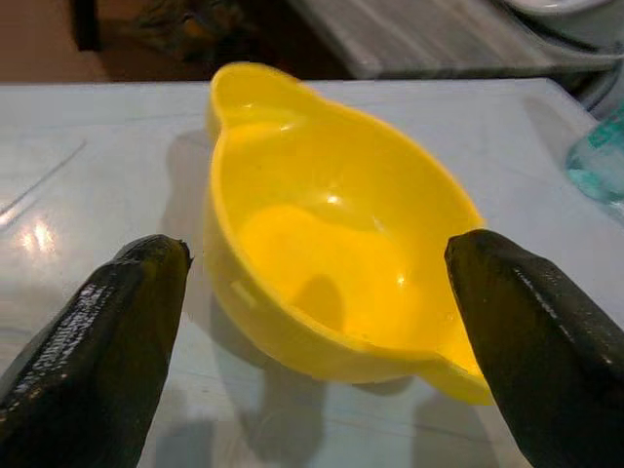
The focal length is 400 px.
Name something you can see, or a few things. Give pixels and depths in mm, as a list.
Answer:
- bowl (331, 234): 194 mm

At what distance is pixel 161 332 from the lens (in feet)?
0.262

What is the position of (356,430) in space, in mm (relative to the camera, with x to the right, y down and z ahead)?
(16, 71, 139)

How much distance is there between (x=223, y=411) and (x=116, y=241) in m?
0.072

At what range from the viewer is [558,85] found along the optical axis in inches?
17.30

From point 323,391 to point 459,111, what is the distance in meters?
0.258

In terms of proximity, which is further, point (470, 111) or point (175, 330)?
point (470, 111)

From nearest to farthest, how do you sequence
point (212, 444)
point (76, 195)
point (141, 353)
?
point (141, 353)
point (212, 444)
point (76, 195)

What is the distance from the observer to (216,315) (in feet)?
0.470

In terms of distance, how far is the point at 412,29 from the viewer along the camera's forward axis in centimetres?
37.3

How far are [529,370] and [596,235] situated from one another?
0.914ft

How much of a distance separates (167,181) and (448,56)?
30.7cm

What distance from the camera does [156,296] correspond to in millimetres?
77

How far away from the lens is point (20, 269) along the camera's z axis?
12.7cm

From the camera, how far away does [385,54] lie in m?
0.328

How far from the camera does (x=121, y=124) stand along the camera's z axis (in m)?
0.177

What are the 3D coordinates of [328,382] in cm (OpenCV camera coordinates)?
(0.7, 5.7, 14.5)

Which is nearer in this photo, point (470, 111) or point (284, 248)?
point (284, 248)
